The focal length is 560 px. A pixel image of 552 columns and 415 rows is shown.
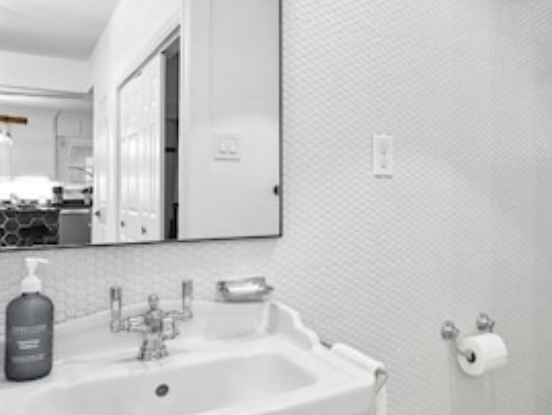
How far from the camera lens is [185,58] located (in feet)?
4.47

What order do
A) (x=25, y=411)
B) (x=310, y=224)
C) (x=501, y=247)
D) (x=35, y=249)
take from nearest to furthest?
1. (x=25, y=411)
2. (x=35, y=249)
3. (x=310, y=224)
4. (x=501, y=247)

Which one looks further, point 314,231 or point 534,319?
point 534,319

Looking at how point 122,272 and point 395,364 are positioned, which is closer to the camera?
point 122,272

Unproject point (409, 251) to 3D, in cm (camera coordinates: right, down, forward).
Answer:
(40, 13, 162)

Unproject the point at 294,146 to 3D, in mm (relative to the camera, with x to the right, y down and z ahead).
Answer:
(57, -156, 1452)

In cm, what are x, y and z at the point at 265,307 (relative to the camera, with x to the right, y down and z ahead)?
(-1, 24, 139)

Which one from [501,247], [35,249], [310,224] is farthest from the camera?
[501,247]

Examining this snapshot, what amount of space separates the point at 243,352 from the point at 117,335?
0.26 meters

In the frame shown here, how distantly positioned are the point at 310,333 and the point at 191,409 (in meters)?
0.28

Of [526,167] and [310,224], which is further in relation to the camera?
[526,167]

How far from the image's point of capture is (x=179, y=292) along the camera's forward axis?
4.38 feet

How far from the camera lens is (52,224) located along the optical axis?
1.23m

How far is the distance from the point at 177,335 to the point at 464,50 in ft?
3.95

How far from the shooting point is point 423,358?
1.64m

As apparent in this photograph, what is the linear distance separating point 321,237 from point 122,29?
682 millimetres

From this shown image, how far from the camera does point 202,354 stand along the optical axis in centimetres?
123

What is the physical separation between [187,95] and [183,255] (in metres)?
0.38

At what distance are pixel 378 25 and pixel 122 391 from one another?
3.68 ft

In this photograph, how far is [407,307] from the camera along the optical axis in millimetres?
1611

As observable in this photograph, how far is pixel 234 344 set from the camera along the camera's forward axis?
4.25ft

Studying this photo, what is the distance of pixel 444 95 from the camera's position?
167cm

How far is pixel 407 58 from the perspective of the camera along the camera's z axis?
63.2 inches
